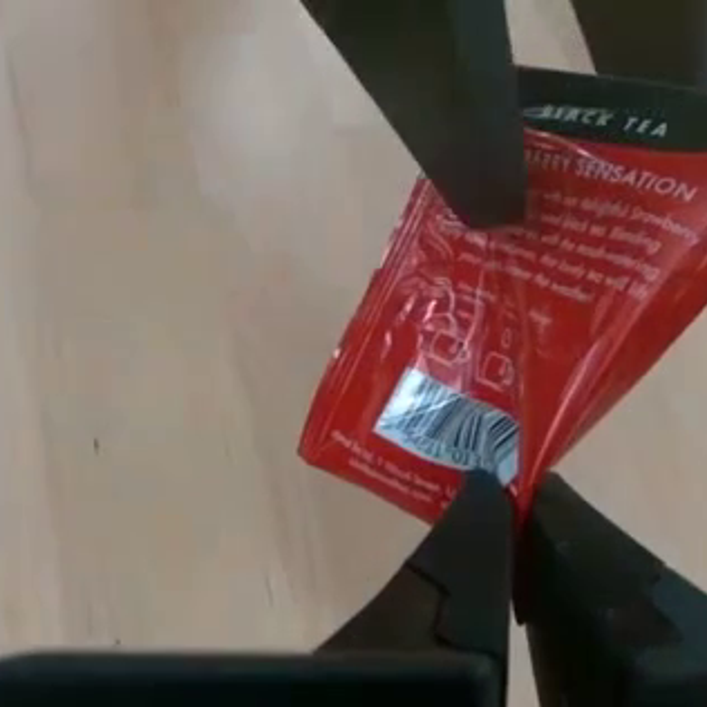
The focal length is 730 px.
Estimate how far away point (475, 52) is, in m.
0.09
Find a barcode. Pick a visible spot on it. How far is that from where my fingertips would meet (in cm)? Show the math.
Where the fingertips would meet: pixel (502, 525), depth ≈ 10.9 cm
Barcode: pixel (446, 426), depth ≈ 10.8 cm
Ahead = object depth − fingertip depth = 10.8 − 10.9 = -0.1 cm
Right of the fingertips ≈ -0.8 cm
Down from the fingertips ≈ -1.5 cm
Total distance = √(ahead² + right² + down²) = √((-0.1)² + (-0.8)² + (-1.5)²) = 1.7 cm
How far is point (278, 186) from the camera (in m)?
0.21
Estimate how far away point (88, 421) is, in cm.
17.0
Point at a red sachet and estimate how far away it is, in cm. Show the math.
Pixel: (515, 323)
Opposite edges: (350, 480), (696, 93)
Apparent span = √((696 − 350)² + (480 − 93)²) = 519 px
Real span ≈ 7.3 cm
Distance = focal length × real span ÷ apparent span = 730 × 7.3 ÷ 519 = 10.3 cm
